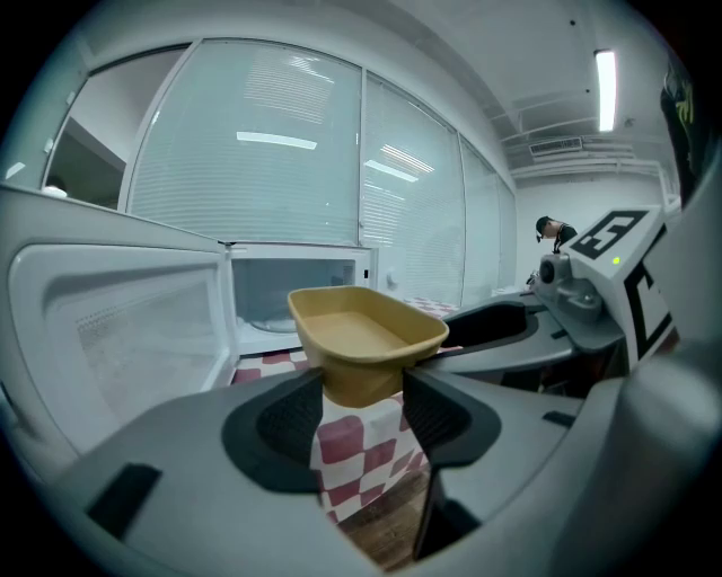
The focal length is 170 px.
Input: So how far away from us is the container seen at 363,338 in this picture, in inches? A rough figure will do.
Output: The depth is 6 in.
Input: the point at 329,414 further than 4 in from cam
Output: yes
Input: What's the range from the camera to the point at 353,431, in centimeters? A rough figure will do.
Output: 19 cm, roughly.
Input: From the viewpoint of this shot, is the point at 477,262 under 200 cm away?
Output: yes
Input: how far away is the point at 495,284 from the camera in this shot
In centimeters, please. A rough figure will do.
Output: Around 191 cm.
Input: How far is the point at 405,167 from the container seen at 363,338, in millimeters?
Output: Straight line: 1154 mm.
